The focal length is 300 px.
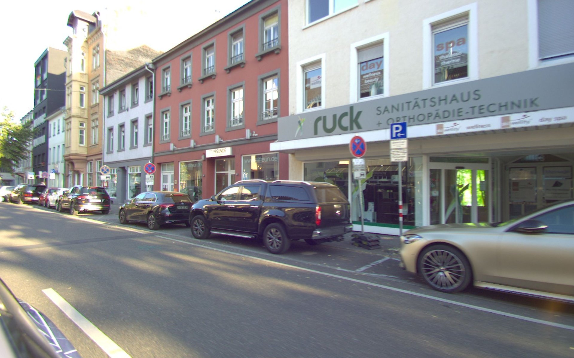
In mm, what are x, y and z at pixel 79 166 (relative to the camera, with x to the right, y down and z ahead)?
(-19823, -1150, 29162)

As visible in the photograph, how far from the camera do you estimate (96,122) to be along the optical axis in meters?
28.1

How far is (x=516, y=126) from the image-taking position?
22.8ft

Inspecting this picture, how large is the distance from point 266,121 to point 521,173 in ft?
34.2

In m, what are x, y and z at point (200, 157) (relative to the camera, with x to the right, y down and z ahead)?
(-4.54, -1.10, 16.56)

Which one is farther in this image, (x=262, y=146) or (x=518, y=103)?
(x=262, y=146)

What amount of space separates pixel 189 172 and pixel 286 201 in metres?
13.3

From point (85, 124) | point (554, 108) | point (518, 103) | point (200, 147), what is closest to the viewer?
point (518, 103)

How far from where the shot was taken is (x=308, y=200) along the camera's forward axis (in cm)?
678

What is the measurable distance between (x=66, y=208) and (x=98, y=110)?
13575 mm

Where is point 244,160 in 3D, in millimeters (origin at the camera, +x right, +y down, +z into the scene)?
(-1842, -815, 14541)

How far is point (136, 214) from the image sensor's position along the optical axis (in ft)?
38.5

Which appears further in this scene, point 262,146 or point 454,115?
point 262,146

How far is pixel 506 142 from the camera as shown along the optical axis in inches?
287

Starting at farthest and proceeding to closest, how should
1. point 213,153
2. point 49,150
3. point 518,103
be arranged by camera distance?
1. point 49,150
2. point 213,153
3. point 518,103

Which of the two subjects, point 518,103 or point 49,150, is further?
point 49,150

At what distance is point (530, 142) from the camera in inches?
277

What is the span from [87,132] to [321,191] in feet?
99.9

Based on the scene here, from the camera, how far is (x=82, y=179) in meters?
29.4

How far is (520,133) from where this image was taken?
7.10 meters

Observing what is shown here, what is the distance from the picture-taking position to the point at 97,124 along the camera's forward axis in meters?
28.1

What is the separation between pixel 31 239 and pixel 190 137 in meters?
9.72

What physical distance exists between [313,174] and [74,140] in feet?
89.7
